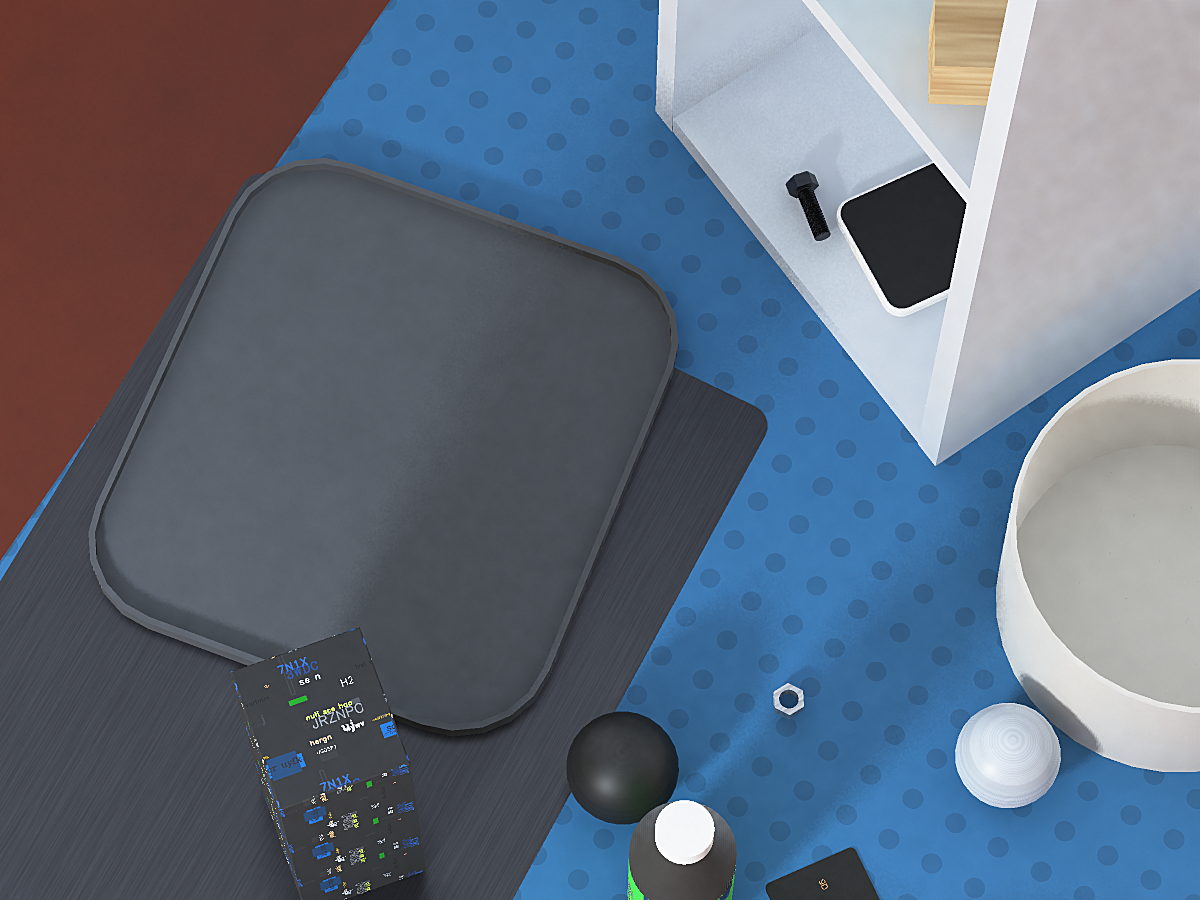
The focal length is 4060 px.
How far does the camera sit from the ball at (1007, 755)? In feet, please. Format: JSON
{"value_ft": 7.1}

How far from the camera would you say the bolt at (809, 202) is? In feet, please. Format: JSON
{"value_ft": 7.6}

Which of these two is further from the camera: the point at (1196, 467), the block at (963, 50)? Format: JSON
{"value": "point at (1196, 467)"}

